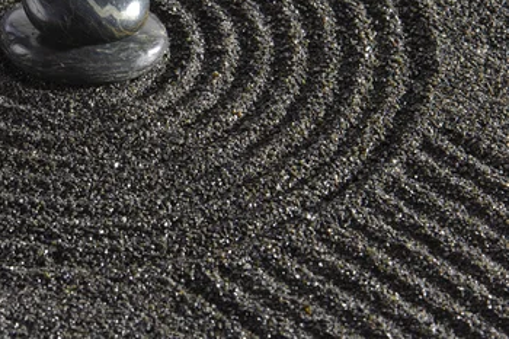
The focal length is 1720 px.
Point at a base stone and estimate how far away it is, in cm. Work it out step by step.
Position in the image: (83, 56)
Opposite edges: (0, 47), (160, 57)
Size in pixels = sqrt((160 - 0)^2 + (57 - 47)^2) = 160 px
True size ≈ 5.9 cm
Depth = focal length * true size / size in pixels = 1720 * 5.9 / 160 = 63.4 cm
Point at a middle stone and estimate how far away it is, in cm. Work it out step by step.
Position in the image: (85, 8)
Opposite edges: (22, 3), (147, 12)
Size in pixels = sqrt((147 - 22)^2 + (12 - 3)^2) = 125 px
True size ≈ 4.5 cm
Depth = focal length * true size / size in pixels = 1720 * 4.5 / 125 = 61.9 cm
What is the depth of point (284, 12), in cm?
66.7
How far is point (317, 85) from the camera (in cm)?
64.5
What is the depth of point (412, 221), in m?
0.61
